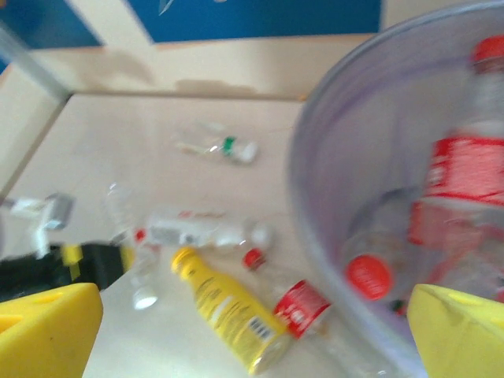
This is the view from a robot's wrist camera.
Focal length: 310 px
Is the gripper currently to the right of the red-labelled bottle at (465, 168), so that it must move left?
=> no
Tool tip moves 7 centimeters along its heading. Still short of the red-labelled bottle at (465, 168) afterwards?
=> yes
